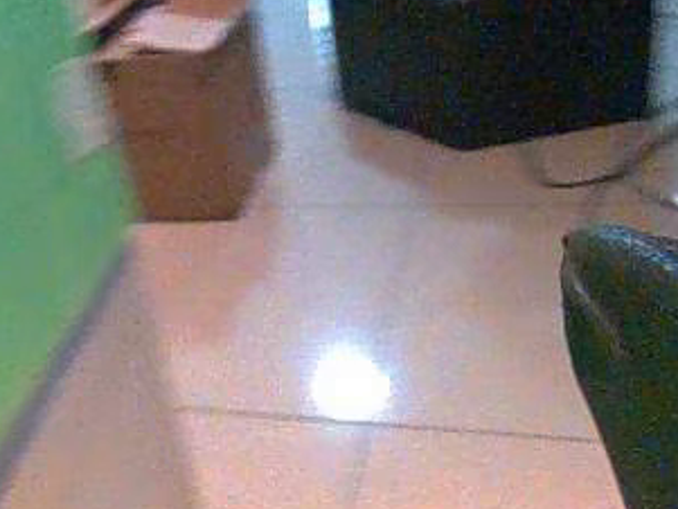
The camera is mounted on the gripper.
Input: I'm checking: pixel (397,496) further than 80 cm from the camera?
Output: Yes.
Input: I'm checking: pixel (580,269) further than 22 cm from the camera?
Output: No.
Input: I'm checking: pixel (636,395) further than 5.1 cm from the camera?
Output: Yes.
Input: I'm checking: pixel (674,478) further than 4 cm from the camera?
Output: Yes.
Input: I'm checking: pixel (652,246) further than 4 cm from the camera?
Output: Yes.
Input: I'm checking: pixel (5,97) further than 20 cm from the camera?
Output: Yes.
